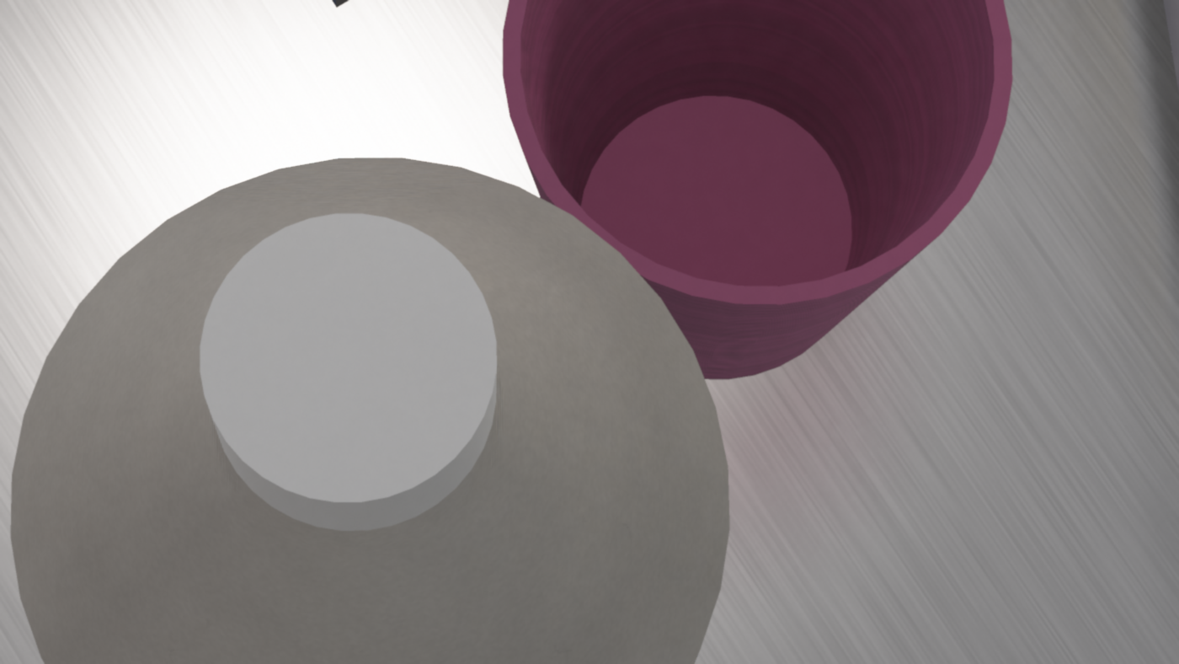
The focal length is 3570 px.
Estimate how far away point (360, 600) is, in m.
0.388
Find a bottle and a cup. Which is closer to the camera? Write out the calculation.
Bottle: at (370, 438), depth ≈ 35.8 cm
Cup: at (759, 147), depth ≈ 68.7 cm
Compare the depths: 35.8 < 68.7
Closer: bottle
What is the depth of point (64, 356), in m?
0.434
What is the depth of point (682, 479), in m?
0.426
